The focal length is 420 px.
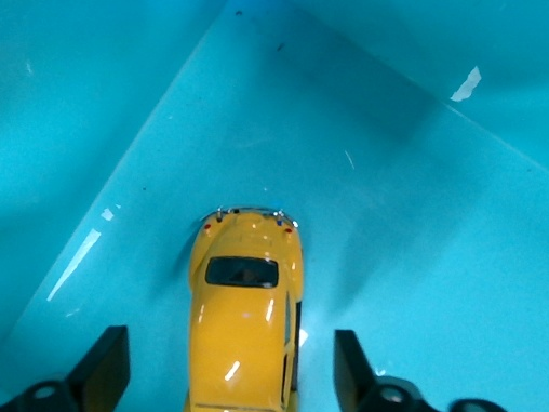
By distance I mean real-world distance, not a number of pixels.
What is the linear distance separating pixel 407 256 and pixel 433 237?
14 mm

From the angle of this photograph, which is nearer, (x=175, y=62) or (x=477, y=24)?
(x=477, y=24)

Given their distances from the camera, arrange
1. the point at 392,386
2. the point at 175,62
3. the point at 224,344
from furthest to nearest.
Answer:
the point at 175,62
the point at 224,344
the point at 392,386

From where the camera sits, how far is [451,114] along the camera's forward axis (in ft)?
0.579

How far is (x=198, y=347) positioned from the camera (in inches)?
6.02

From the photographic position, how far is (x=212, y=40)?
0.590 ft

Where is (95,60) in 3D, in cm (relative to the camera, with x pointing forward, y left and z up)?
(12.6, 5.6, 4.5)

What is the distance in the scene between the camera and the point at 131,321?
187 mm

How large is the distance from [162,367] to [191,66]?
0.135 m

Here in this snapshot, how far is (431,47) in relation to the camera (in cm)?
14.8

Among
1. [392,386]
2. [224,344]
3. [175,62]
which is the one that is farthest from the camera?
[175,62]

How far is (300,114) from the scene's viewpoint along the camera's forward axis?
7.09 inches

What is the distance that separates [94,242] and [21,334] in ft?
0.180

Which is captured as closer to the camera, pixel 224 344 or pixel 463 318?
pixel 224 344

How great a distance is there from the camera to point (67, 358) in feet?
0.617

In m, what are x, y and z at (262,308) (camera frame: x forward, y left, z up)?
(0.151, 0.005, -0.037)

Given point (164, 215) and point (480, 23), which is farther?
point (164, 215)

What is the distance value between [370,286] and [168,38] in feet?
0.432

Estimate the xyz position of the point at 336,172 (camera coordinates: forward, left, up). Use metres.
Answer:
(0.182, -0.027, 0.015)

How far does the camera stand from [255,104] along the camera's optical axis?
7.13 inches

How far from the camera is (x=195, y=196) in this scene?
7.27 inches

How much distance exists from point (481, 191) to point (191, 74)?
13.4 cm

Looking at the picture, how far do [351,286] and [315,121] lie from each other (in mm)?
73
